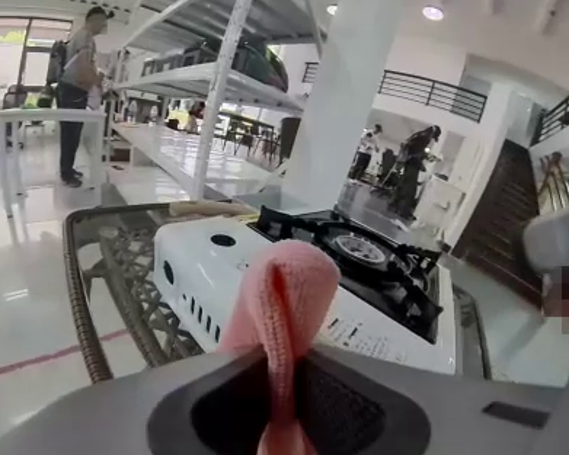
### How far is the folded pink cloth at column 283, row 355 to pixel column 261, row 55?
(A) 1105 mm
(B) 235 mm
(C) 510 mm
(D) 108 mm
(A) 1105 mm

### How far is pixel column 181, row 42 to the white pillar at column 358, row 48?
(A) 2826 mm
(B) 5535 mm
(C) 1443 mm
(C) 1443 mm

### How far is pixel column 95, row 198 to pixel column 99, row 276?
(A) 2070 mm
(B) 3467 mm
(A) 2070 mm

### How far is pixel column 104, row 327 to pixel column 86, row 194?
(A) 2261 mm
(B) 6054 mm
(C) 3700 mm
(A) 2261 mm

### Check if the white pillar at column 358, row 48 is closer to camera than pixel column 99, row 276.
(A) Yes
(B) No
(B) No

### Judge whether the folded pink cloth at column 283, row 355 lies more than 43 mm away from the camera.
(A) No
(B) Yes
(B) Yes

